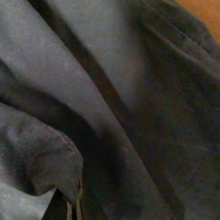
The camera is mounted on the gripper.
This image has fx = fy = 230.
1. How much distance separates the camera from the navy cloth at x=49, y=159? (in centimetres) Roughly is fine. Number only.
11
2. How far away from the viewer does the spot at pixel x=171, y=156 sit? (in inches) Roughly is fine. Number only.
6
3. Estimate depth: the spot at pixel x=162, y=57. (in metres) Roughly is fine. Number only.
0.14
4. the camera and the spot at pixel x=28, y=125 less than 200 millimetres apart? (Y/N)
Y
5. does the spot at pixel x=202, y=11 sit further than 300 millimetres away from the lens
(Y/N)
N
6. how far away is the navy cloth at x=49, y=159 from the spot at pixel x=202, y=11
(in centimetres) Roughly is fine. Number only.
13
